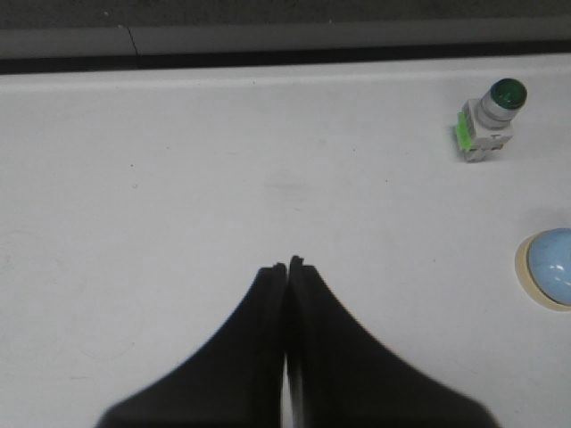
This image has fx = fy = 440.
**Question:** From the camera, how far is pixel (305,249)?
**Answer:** 350 millimeters

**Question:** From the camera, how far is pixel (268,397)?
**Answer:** 68 millimeters

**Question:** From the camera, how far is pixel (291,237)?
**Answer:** 353 millimeters

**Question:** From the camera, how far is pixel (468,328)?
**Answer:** 332 millimeters

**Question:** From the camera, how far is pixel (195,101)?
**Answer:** 399 millimeters

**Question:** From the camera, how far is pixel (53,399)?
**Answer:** 297 millimeters

